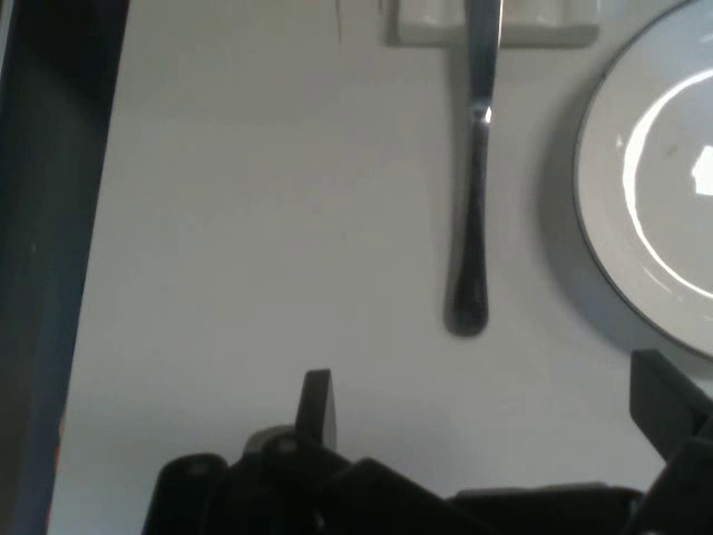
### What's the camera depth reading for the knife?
roughly 14.0 in

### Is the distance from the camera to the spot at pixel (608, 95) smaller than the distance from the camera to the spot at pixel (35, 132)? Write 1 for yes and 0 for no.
1

